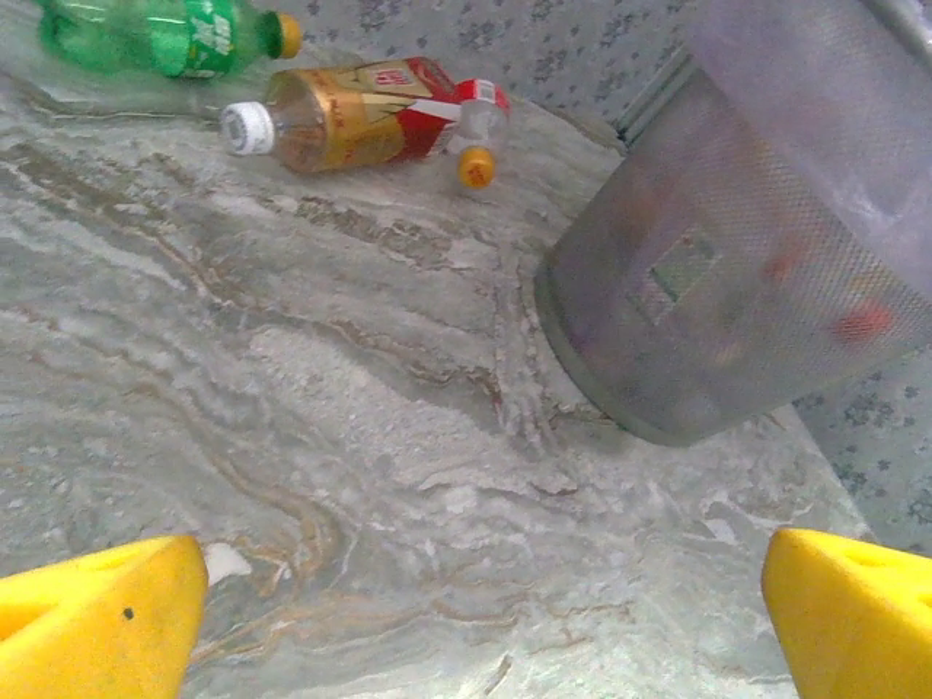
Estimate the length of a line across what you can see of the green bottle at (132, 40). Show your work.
Physical size ~ 14.9 cm
Opposite edges: (42, 40), (286, 40)
Size in the image = 286 - 42 = 244 px
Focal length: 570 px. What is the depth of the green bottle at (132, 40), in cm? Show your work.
Depth = focal length * physical size / size in the image = 570 * 14.9 / 244 = 34.8 cm
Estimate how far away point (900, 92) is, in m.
0.243
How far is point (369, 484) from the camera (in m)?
0.308
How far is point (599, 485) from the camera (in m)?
0.398
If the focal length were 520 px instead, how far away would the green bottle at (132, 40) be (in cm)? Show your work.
Depth = focal length * physical size / size in the image = 520 * 14.9 / 244 = 31.8 cm
